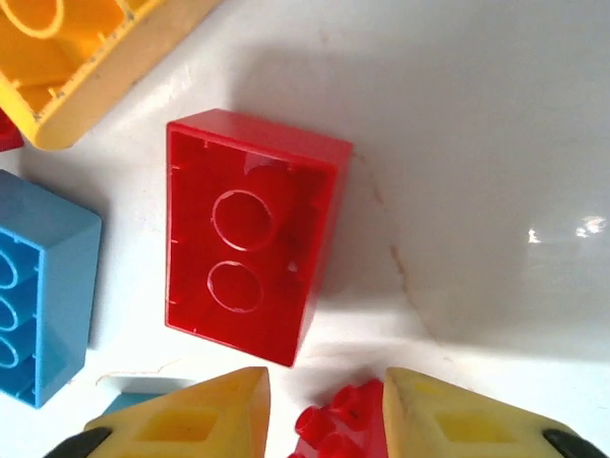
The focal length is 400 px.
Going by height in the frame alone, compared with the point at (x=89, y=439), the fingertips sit higher.
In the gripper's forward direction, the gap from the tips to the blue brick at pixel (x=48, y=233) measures 0.016 m.
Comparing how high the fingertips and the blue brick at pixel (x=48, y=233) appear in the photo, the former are lower.
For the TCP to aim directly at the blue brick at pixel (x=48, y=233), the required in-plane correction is 0.067 m to the left and 0.032 m up.
